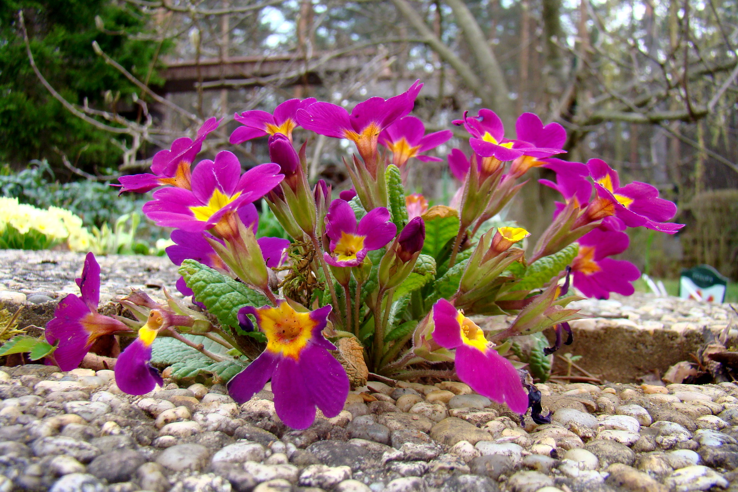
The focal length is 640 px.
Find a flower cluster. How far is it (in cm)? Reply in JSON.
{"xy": [364, 259], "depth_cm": 14.7}
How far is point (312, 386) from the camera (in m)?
0.134
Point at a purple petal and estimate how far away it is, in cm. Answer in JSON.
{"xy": [491, 377], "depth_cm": 13.2}
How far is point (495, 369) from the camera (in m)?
0.134
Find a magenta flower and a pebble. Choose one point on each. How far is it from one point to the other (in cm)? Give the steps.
Magenta flower: pixel (211, 193), depth ~ 14.4 cm
Pebble: pixel (184, 457), depth ~ 12.3 cm
Gap across the image ~ 5.2 cm
Depth gap = 14.4 - 12.3 = 2.1 cm
Total distance = sqrt(gap across the image**2 + depth gap**2) = sqrt(5.2**2 + 2.1**2) = 5.6 cm
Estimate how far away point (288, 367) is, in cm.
13.5
